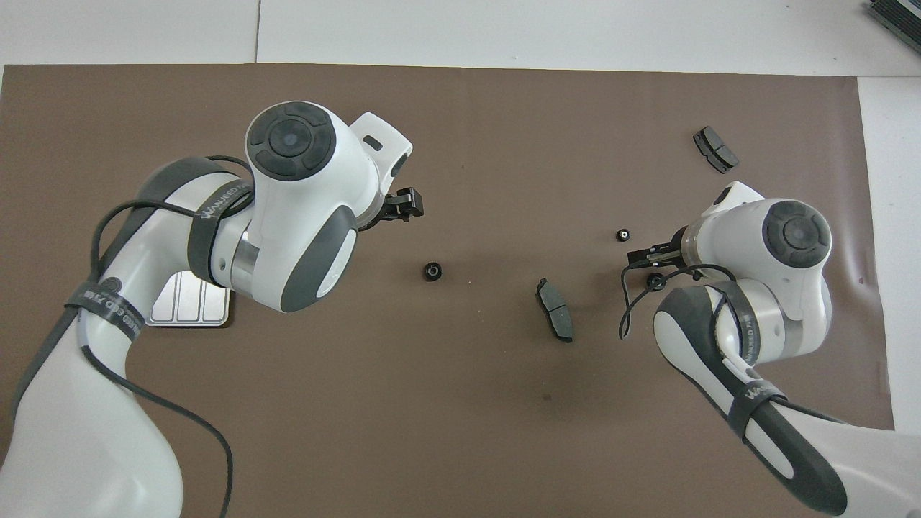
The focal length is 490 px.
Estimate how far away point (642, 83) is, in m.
0.929
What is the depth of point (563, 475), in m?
0.830
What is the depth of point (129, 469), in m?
0.323
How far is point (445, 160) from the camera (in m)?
0.902
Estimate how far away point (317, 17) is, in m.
0.943
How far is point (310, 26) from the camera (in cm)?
94.0
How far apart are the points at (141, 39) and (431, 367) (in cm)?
82.7
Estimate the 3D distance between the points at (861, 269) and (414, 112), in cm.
85.9
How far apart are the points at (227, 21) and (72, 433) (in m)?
0.862
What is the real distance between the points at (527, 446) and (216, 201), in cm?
65.0
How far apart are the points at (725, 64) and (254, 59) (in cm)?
89.2
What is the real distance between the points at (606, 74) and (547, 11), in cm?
17.3
